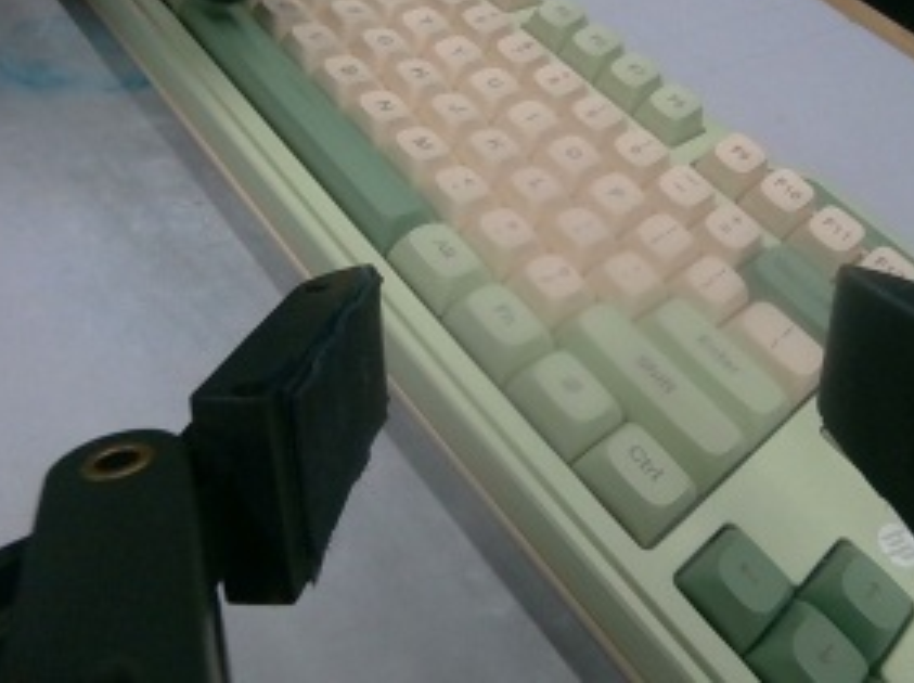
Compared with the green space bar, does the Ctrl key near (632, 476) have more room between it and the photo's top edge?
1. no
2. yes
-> 2.
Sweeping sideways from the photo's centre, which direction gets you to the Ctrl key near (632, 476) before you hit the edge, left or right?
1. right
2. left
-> 1.
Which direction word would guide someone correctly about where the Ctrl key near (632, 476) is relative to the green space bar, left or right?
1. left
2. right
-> 2.
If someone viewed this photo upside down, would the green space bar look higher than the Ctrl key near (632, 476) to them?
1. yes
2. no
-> 2.
